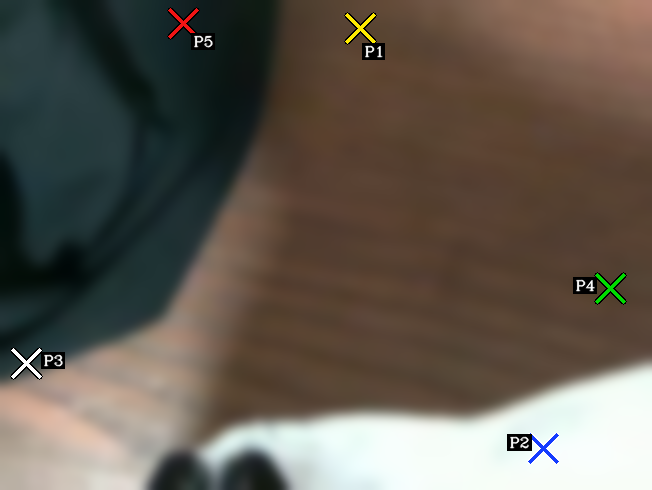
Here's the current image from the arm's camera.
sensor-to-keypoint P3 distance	23 cm
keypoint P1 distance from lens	27 cm
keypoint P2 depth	27 cm
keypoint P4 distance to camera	28 cm
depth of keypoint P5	25 cm
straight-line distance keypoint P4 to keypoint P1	12 cm
